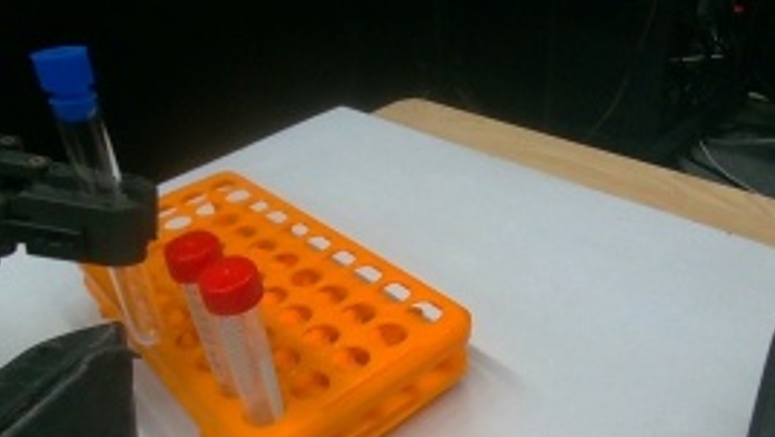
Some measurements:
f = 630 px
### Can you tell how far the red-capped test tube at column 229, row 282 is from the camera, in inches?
8.2 inches, roughly.

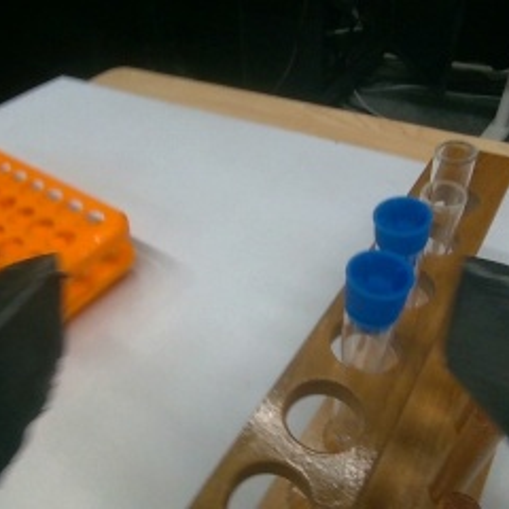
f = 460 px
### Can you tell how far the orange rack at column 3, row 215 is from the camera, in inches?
11.6 inches, roughly.

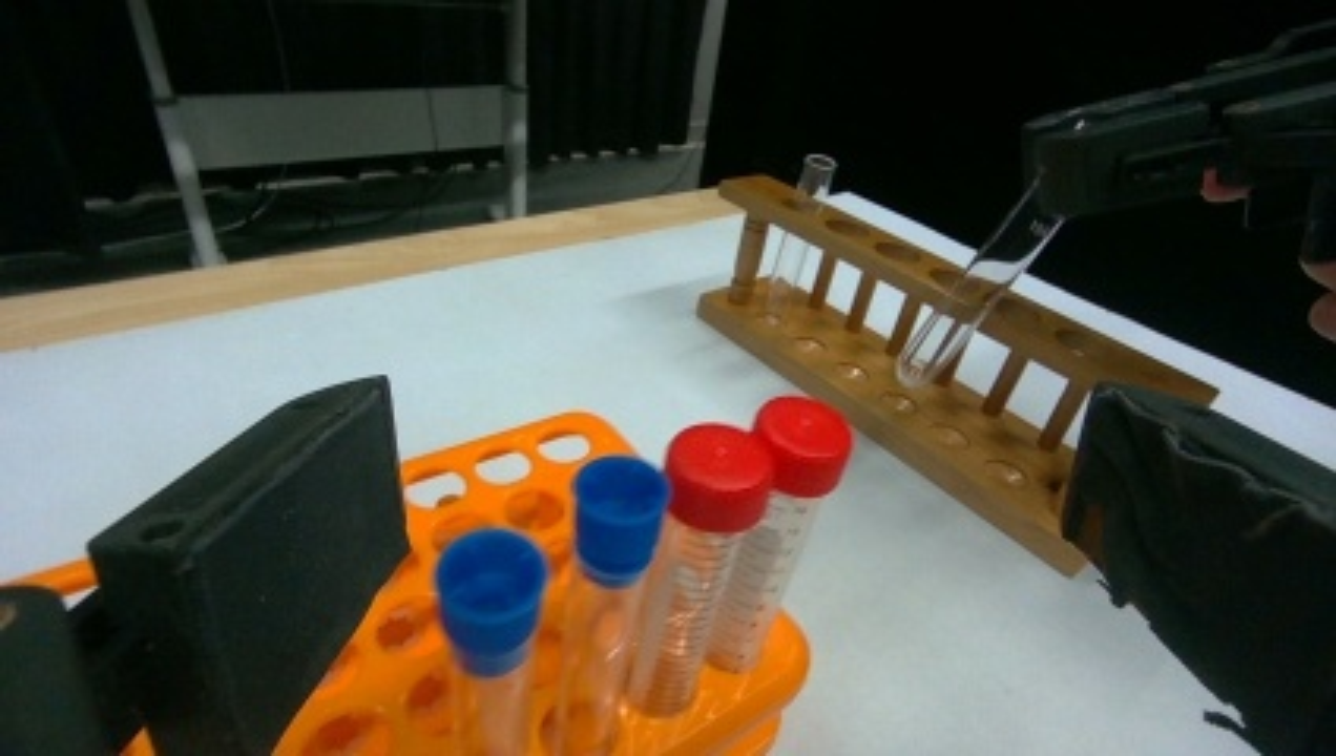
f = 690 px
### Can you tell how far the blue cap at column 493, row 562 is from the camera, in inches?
4.1 inches, roughly.

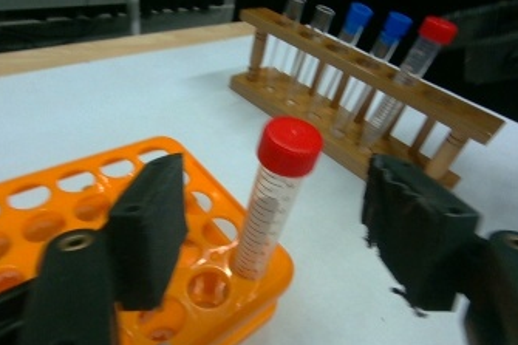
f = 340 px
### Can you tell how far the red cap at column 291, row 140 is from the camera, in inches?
4.2 inches, roughly.

